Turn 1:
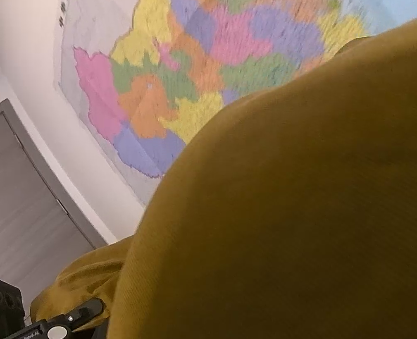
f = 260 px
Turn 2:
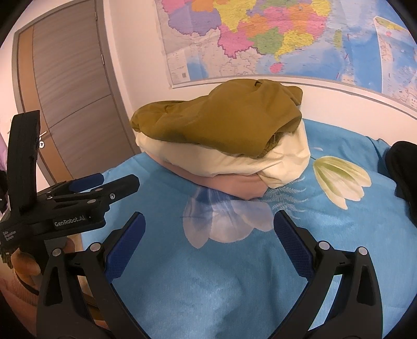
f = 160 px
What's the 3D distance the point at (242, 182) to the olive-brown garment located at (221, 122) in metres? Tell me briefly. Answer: approx 0.09 m
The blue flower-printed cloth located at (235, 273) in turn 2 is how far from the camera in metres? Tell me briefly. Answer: Estimated at 0.14 m.
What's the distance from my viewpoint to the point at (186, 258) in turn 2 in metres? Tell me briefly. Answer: Somewhere near 0.16 m.
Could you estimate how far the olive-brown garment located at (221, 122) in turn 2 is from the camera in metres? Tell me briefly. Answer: Somewhere near 0.20 m.
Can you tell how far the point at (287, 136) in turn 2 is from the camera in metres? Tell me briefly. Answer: Approximately 0.22 m.
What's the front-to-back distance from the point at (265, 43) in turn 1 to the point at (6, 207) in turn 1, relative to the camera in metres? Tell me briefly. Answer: About 0.95 m.
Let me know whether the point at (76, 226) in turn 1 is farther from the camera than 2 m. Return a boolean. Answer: False
